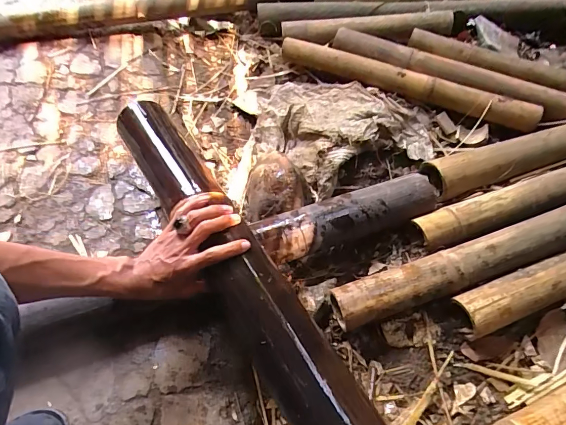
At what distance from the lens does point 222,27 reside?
105.9 cm

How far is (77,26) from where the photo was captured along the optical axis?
969 mm

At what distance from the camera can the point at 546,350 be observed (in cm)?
59.7

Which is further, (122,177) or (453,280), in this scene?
(122,177)

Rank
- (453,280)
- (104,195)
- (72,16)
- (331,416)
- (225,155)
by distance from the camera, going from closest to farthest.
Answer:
(331,416)
(453,280)
(104,195)
(225,155)
(72,16)

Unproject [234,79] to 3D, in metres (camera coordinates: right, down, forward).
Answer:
(-0.119, -0.329, 0.953)

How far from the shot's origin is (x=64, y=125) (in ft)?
2.794

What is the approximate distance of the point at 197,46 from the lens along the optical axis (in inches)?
42.10

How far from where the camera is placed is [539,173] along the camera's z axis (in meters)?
0.733

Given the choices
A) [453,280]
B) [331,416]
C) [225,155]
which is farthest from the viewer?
[225,155]

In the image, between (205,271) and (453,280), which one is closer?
(205,271)

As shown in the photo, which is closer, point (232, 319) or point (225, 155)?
point (232, 319)

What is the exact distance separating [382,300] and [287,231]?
0.178 m

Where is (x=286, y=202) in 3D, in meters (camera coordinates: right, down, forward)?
(0.005, -0.018, 0.674)

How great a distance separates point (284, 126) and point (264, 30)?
0.347 metres

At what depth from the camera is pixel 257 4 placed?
0.993 metres

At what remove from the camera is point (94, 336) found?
0.597 meters

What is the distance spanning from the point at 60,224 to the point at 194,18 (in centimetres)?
65.9

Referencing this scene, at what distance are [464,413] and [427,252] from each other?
24.2 centimetres

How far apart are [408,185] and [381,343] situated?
26.5cm

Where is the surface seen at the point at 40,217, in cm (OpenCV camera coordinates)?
(-45.8, 1.0, 72.0)

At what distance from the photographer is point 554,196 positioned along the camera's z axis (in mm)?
687

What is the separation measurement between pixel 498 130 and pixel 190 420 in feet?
2.601
